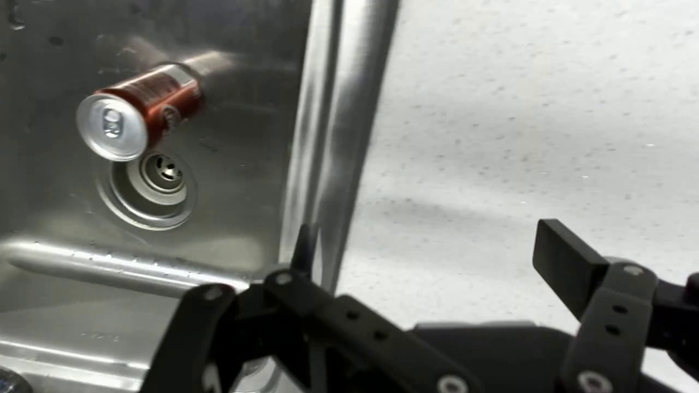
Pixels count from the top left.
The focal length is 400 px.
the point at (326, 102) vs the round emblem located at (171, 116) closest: point at (326, 102)
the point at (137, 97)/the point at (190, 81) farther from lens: point at (190, 81)
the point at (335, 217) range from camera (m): 0.296
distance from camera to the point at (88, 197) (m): 0.464
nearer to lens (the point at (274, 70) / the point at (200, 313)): point at (200, 313)
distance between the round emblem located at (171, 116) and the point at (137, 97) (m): 0.034
